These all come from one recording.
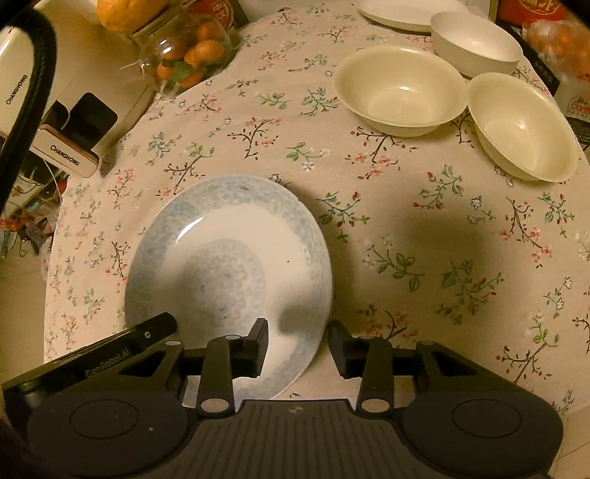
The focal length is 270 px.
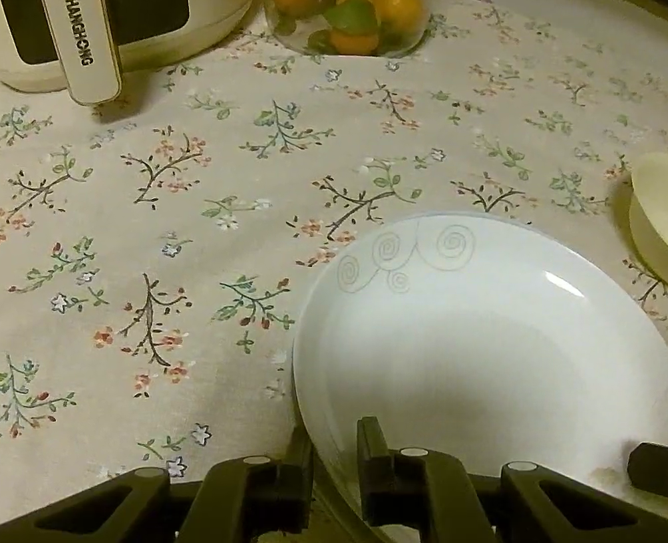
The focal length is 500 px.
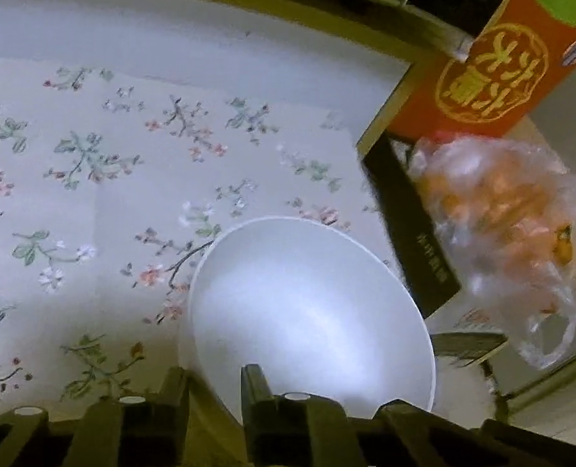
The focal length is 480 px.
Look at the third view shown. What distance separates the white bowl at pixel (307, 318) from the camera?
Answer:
21.2 cm
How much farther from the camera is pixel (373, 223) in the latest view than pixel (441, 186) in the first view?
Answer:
12.5 cm
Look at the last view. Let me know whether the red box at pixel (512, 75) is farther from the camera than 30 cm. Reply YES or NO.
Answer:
YES
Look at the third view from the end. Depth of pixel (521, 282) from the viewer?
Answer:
15.7 cm
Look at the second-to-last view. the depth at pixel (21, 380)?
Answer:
20.8 cm
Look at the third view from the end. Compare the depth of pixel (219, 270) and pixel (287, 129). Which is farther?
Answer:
pixel (287, 129)
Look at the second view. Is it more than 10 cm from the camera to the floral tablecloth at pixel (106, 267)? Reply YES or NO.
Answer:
YES
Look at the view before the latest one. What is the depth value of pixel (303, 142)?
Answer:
30.4 cm
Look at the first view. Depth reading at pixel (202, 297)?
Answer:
19.1 cm
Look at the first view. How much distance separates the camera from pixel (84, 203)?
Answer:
33.2 cm
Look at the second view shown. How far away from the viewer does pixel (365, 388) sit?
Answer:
19.5 cm
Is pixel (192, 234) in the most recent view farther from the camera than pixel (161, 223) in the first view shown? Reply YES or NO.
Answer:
YES
